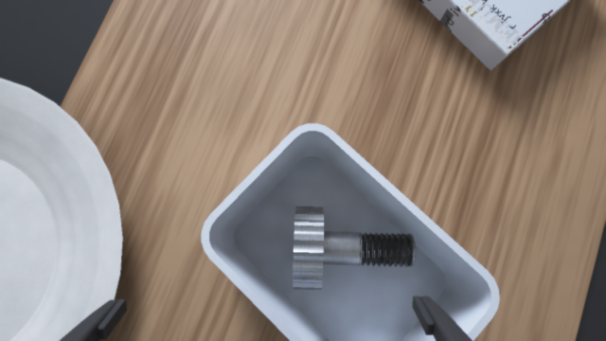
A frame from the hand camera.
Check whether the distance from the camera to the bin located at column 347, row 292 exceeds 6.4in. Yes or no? yes
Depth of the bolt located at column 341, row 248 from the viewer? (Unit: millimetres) 222mm
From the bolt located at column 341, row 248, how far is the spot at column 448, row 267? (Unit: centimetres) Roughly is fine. 7cm
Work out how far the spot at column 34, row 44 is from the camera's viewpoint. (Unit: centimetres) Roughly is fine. 29cm
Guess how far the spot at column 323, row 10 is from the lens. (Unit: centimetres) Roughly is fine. 29cm
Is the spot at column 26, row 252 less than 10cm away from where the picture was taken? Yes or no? no
